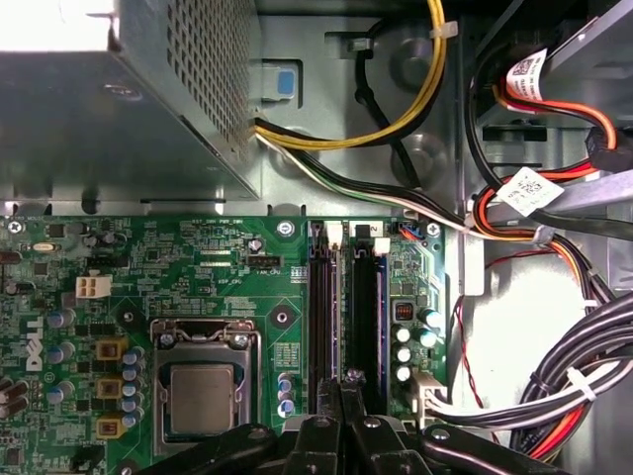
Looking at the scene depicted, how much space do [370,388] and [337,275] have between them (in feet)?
0.175

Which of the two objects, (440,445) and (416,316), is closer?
(440,445)

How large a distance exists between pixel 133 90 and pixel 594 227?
5.56 inches

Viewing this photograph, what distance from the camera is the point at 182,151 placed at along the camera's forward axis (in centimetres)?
10.5

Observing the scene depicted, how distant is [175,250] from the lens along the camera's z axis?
193 millimetres

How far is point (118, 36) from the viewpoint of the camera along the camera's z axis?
2.09 inches

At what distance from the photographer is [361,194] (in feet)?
0.624

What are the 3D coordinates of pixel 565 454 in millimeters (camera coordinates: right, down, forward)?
(135, 114, 209)

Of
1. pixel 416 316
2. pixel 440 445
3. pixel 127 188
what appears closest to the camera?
pixel 440 445

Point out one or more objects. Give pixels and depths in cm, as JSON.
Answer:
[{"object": "green board", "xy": [198, 266], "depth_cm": 19.2}, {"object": "long black sockets", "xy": [320, 308], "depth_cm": 18.9}]

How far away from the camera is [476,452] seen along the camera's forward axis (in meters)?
0.094

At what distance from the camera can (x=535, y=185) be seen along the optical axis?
11.6 cm

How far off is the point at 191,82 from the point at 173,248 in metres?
0.121

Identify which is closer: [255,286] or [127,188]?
[127,188]

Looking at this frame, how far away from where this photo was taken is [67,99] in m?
0.068

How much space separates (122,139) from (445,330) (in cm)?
17.1

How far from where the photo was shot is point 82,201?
200 millimetres

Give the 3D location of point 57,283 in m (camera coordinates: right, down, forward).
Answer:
(-0.127, 0.020, 0.191)
